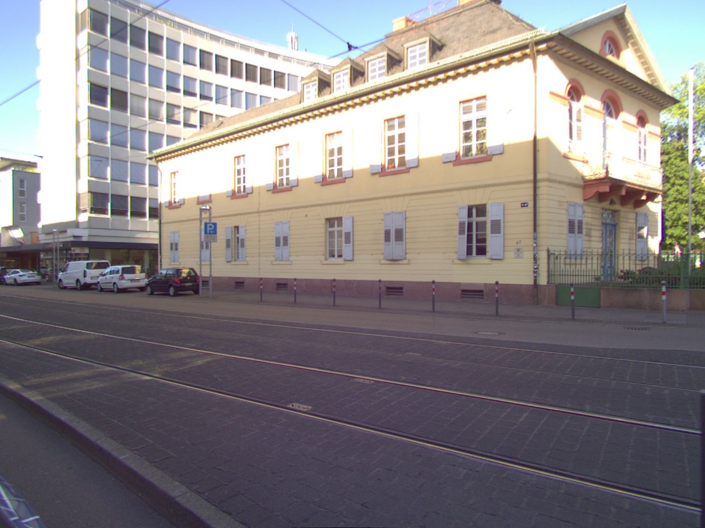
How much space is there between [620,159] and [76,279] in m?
32.2

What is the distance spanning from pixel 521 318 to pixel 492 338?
4596 mm

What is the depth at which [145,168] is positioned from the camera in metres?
42.7

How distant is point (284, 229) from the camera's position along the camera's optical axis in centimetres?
2308

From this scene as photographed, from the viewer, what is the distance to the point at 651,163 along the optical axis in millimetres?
20193

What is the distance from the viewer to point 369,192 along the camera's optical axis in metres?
19.8

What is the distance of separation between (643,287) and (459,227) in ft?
21.6

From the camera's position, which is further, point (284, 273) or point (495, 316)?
point (284, 273)

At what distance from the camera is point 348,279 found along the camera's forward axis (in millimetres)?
20480

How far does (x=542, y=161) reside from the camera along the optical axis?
1536 cm

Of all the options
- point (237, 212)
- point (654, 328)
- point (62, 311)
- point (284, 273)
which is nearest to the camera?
point (654, 328)

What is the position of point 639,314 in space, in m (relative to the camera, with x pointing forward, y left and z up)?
(12.74, -8.19, -1.40)

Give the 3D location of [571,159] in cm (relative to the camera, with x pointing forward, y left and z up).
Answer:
(1619, -798, 372)

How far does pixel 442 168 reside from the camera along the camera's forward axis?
1764 cm

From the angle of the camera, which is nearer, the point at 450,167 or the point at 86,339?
the point at 86,339

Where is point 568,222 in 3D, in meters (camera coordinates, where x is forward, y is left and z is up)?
(16.02, -7.78, 1.46)

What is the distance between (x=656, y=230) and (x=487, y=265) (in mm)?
9885

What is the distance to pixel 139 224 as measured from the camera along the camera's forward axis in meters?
42.1

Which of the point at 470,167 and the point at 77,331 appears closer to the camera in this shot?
the point at 77,331

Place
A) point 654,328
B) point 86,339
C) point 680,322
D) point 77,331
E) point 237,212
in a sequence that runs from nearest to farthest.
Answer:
point 86,339, point 77,331, point 654,328, point 680,322, point 237,212

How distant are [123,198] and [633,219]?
40477mm

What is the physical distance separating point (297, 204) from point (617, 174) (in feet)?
47.3

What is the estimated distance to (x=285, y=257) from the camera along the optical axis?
75.6ft
